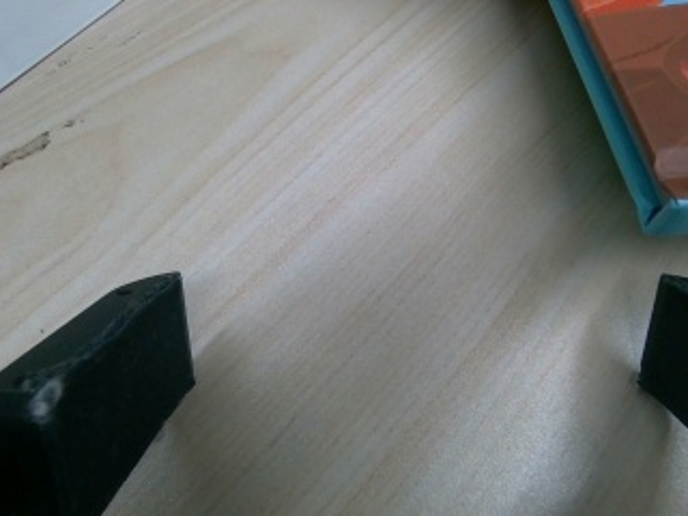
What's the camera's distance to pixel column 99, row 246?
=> 11.4 cm
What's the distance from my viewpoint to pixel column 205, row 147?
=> 12.6 cm
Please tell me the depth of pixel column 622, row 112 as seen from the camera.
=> 8.3 cm
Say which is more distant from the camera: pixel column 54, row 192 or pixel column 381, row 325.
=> Pixel column 54, row 192
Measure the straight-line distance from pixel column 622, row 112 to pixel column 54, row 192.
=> 13.0 cm
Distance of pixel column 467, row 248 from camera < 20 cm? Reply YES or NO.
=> YES
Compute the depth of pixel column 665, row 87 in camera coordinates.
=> 8.2 cm
